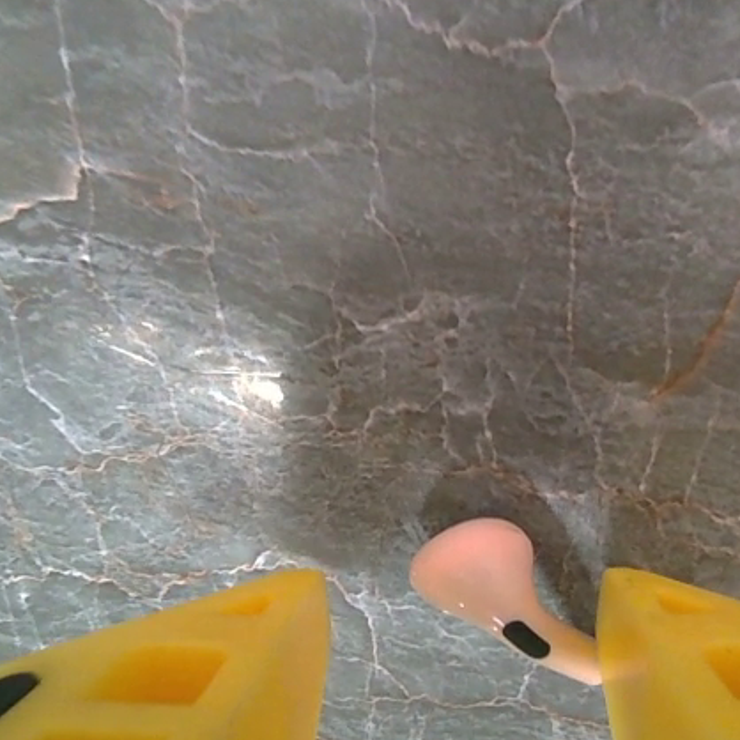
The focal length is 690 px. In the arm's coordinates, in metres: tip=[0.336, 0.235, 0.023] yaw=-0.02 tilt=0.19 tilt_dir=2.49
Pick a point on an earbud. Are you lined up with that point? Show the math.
Earbud: at (471, 570)
Spot straight below the gripper: (463, 598)
Error right in the picture ≈ 0.001 m
Error up in the picture ≈ 0.004 m
Picture right, in the arm's axes = (cos(yaw), sin(yaw)) = (cos(-0.02), sin(-0.02)) = (1.000, -0.020)
Picture up, in the arm's axes = (-sin(yaw), cos(yaw)) = (0.020, 1.000)
Move = error right * picture right + error up * picture up = 0.001 * (1.000, -0.020) + 0.004 * (0.020, 1.000) = (0.001, 0.004) m
New position = tip + move = (0.336, 0.235) + (0.001, 0.004) = (0.337, 0.239) m
Length of the move = sqrt(0.001^2 + 0.004^2) = 0.004 m
Lined up (within 0.02 m)? 0.004 < 0.02, so yes
